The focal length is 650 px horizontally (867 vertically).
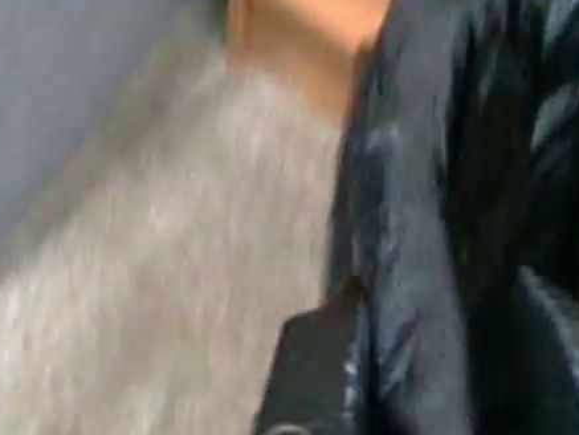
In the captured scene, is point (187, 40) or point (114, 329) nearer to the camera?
point (114, 329)

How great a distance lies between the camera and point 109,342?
1.288ft

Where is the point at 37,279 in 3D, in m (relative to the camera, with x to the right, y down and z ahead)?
(-0.146, 0.029, 0.408)

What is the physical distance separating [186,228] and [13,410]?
13.4cm

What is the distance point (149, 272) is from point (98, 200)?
0.052m

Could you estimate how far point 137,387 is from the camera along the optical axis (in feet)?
1.251

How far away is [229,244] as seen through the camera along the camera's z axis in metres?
0.445

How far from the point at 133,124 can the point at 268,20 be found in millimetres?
116

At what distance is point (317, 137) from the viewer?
512 mm

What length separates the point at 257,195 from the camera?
471 millimetres

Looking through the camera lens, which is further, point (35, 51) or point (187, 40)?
point (187, 40)

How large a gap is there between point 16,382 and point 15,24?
14.0 cm

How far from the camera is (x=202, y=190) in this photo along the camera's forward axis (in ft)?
1.527

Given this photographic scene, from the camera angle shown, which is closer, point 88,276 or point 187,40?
point 88,276

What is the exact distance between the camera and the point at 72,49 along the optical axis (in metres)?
0.399

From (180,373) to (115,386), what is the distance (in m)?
0.036

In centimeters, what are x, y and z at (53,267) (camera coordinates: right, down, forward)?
(-13.9, 2.4, 41.3)

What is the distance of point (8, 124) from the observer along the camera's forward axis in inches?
14.49

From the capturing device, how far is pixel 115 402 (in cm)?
37.4

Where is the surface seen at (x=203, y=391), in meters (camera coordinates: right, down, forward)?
(-0.049, 0.077, 0.385)

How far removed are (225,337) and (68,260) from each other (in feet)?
0.331
